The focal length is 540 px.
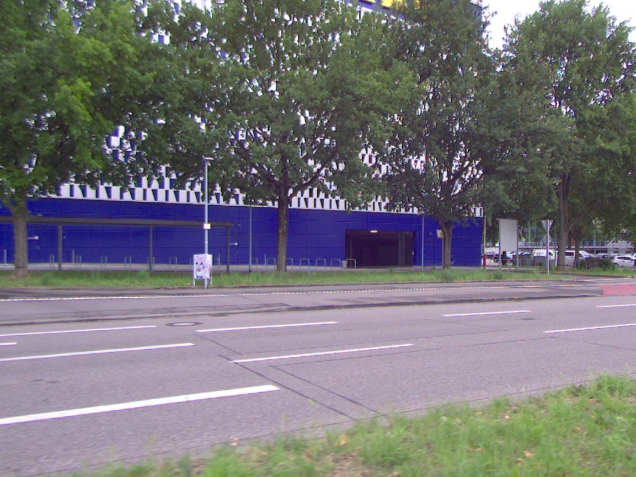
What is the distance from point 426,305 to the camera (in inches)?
595

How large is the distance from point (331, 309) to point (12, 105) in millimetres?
13840

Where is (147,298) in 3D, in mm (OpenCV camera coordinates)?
(-4756, 1631, 15519)

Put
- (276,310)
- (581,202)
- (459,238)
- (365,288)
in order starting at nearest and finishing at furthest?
(276,310)
(365,288)
(581,202)
(459,238)

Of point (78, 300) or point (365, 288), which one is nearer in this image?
point (78, 300)

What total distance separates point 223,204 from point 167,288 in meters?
21.2

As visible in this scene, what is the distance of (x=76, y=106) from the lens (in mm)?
17201

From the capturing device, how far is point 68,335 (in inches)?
382

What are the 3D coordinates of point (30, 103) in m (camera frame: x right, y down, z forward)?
(-9.12, -4.12, 17.89)

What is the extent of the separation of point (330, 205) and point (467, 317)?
32.6 metres

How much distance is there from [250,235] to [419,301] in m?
25.3

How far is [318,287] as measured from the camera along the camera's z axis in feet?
65.7

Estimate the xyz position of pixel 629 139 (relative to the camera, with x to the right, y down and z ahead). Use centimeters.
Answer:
(2094, -641, 3553)

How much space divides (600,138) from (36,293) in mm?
33937

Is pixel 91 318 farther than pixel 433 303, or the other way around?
pixel 433 303

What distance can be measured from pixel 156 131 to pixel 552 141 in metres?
22.3

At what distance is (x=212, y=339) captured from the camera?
8.80 meters

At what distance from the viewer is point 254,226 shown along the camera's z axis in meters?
40.3

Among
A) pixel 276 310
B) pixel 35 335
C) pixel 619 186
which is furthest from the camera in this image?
pixel 619 186

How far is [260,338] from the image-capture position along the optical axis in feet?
29.1

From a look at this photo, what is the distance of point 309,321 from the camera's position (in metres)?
11.3

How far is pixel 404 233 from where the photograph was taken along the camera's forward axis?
55840 millimetres

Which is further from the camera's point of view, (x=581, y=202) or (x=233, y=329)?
(x=581, y=202)
